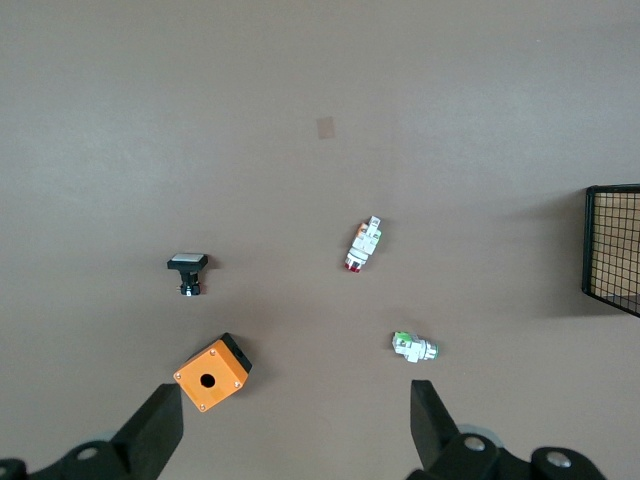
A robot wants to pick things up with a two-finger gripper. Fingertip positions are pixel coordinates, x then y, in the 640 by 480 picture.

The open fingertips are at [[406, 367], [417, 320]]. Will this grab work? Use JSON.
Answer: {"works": true}

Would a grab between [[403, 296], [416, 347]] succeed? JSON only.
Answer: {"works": false, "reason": "finger_hits_object"}

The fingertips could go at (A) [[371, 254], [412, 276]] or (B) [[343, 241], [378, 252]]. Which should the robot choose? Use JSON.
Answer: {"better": "B", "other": "finger_hits_object"}

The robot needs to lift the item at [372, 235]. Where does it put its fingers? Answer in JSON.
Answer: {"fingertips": [[347, 235], [378, 250]]}

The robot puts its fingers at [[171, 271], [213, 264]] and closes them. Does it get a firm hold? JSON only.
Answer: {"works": true}

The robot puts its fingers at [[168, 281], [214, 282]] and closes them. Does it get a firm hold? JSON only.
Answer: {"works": true}

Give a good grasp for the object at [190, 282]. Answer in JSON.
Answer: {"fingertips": [[172, 271], [210, 269]]}

